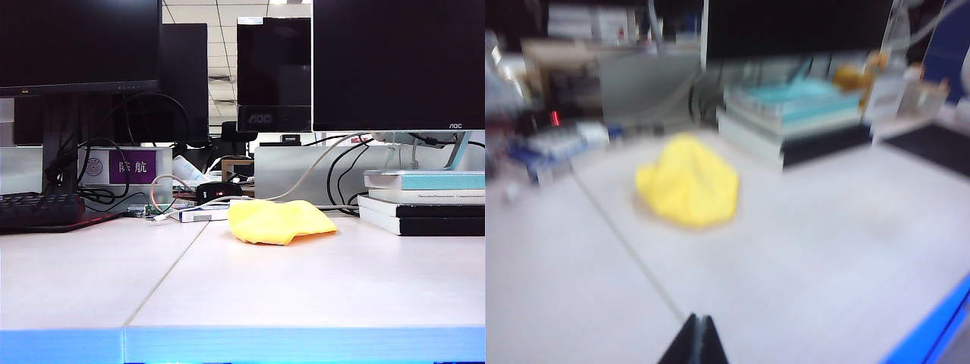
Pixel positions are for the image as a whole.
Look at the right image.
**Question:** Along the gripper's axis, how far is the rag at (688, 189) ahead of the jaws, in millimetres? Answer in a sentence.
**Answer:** Moving straight along its axis, the tool tip reaches the level of the rag at (688, 189) after 358mm.

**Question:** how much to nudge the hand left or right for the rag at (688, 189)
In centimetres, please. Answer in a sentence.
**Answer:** The arm's lateral step to align the jaws with the rag at (688, 189) is 6.0cm left.

